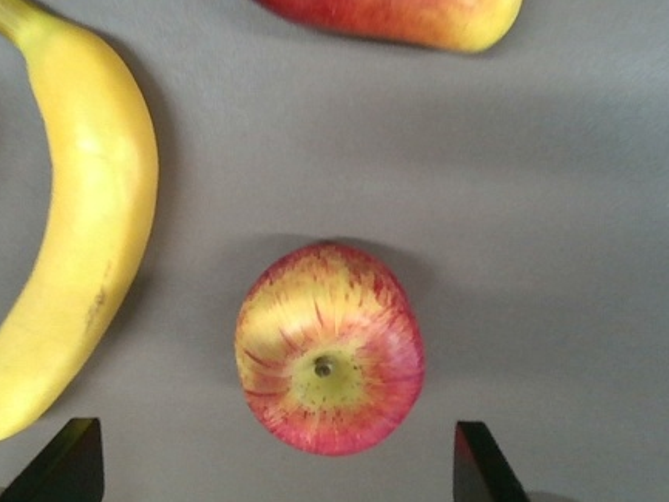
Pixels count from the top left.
depth of the banana at x=64, y=251
Answer in cm.
Answer: 22.3
Camera-wise, pixel x=213, y=65 or pixel x=163, y=425, which is closer?
Answer: pixel x=213, y=65
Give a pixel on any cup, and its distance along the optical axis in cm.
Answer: Can't see any cup.
Can you tell if pixel x=434, y=57 is closer to the camera than the apple at x=329, y=369? Reply YES or NO.
Answer: NO.
